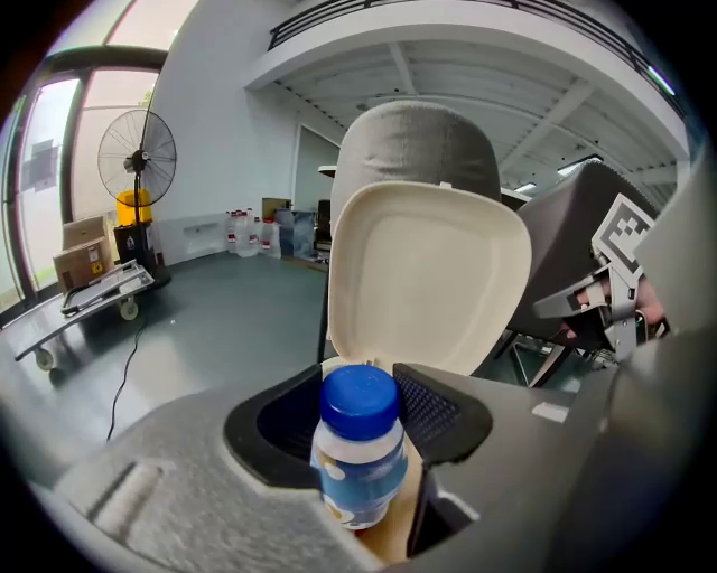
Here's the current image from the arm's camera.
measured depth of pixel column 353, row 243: 16.7cm
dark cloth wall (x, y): dark cloth wall not found
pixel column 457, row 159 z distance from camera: 18.6cm
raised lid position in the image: column 431, row 280
